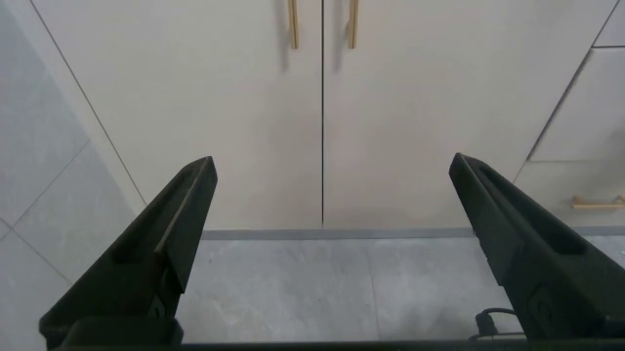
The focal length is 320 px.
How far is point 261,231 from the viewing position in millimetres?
841

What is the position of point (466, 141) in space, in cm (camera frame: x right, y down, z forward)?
(29.1, -6.8, 58.0)

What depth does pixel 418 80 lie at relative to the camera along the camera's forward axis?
498 millimetres

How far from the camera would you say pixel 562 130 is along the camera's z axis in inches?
21.84

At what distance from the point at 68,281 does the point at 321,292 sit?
500 mm

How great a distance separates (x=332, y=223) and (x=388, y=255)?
190 millimetres

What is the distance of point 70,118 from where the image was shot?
531 mm

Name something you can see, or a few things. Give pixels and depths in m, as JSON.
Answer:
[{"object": "grey floor tiles", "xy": [293, 292], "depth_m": 0.756}]

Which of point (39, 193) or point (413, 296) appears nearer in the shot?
point (39, 193)

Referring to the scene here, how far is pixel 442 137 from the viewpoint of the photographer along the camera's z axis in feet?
1.887

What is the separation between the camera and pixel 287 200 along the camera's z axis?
27.26 inches

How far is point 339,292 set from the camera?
756 millimetres

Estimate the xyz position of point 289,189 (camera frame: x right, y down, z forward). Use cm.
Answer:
(-4.1, 2.3, 66.8)

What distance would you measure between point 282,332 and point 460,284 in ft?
1.433

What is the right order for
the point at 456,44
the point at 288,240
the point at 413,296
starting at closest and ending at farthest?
the point at 456,44 < the point at 413,296 < the point at 288,240

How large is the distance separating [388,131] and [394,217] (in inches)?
9.71

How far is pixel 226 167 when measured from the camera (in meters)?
0.623

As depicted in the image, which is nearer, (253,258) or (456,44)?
(456,44)
